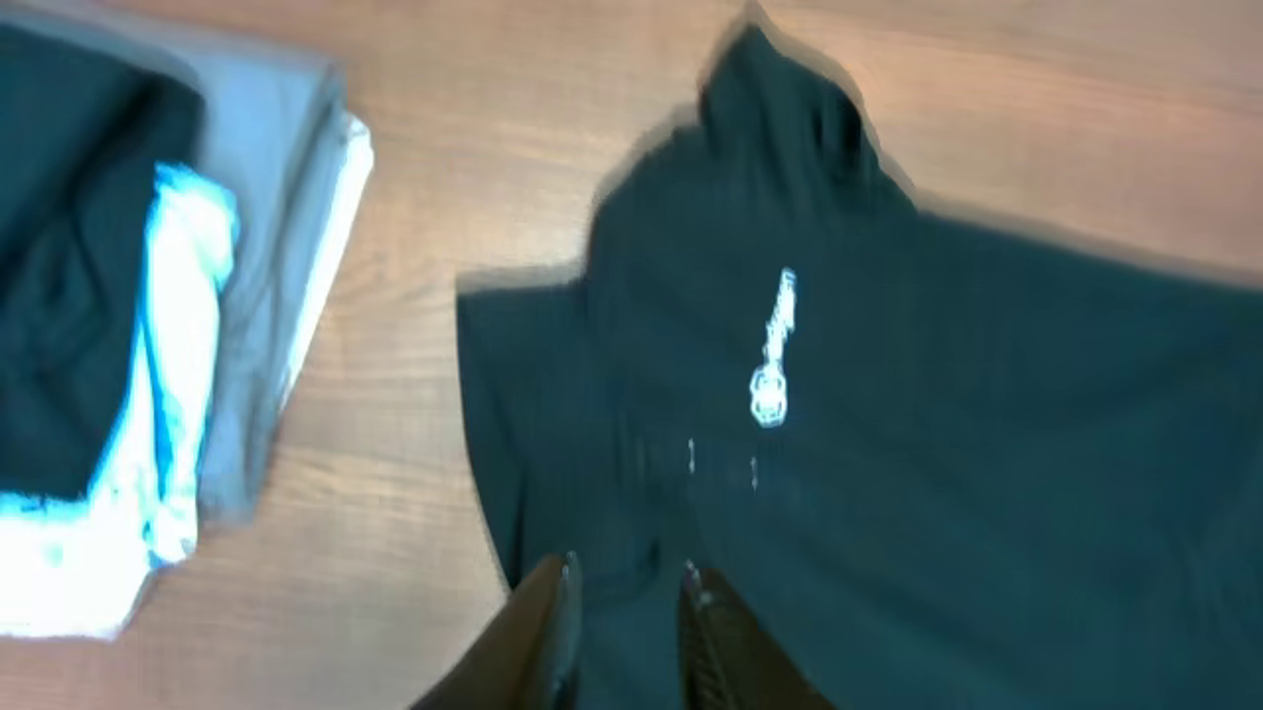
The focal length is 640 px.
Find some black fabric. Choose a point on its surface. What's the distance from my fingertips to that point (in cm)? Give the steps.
Where the fingertips would meet: at (628, 583), depth ≈ 9.5 cm
Black fabric: at (99, 119), depth ≈ 26.0 cm
Ahead = object depth - fingertip depth = 26.0 - 9.5 = 16.5 cm
Right of the fingertips ≈ -21.8 cm
Down from the fingertips ≈ -13.1 cm
Straight-line distance = √(ahead² + right² + down²) = √(16.5² + (-21.8)² + (-13.1)²) = 30.3 cm
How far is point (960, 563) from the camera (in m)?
0.422
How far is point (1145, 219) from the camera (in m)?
0.487
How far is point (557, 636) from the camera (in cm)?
6.7
